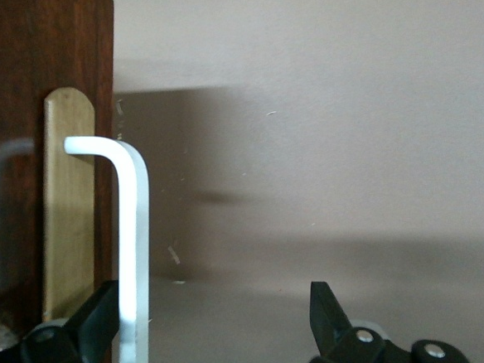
How far are you from the handle near column 131, row 239? Measure from the fingertips. (in m) Digits only. Answer: 0.056
